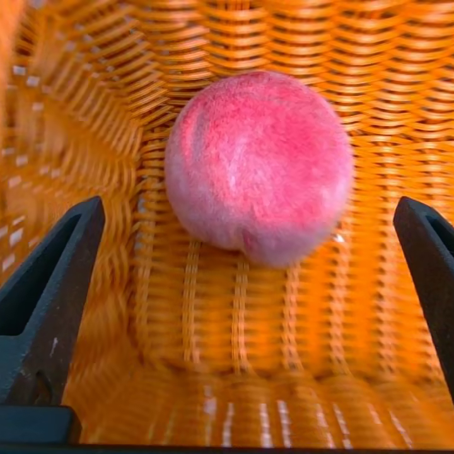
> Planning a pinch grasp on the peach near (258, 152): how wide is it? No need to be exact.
approximately 63 millimeters
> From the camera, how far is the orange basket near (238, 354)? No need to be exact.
approximately 190 millimeters
